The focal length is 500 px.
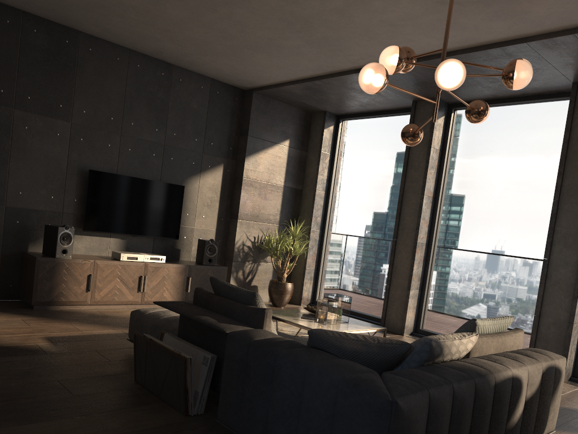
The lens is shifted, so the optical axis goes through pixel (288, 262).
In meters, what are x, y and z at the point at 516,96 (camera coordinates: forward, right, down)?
(5.75, 2.62, -1.91)

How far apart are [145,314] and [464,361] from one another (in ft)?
8.27

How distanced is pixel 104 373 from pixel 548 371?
9.55ft

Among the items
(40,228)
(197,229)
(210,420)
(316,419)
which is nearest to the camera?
(316,419)

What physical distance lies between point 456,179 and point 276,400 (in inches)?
188

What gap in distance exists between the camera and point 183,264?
633 centimetres

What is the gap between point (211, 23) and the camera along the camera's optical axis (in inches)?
192

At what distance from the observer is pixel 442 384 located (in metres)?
2.22

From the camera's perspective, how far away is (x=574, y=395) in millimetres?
4556

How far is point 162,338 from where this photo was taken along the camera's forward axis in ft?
11.4

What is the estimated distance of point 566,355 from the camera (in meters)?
4.99

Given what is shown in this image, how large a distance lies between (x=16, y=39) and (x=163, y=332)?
150 inches

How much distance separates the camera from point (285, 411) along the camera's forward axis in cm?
233

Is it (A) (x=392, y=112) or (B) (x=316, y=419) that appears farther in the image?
(A) (x=392, y=112)

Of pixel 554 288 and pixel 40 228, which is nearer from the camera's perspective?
pixel 554 288

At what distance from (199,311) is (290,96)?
471cm

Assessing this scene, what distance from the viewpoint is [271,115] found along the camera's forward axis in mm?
7298

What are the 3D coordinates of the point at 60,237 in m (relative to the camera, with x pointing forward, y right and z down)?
(5.25, -2.41, -0.27)

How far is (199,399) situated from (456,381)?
4.88 ft

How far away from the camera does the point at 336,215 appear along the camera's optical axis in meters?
7.72

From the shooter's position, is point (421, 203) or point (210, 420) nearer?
point (210, 420)

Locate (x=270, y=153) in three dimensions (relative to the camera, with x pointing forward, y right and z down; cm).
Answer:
(738, -28, -161)

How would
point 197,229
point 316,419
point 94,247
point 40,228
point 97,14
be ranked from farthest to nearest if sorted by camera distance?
1. point 197,229
2. point 94,247
3. point 40,228
4. point 97,14
5. point 316,419
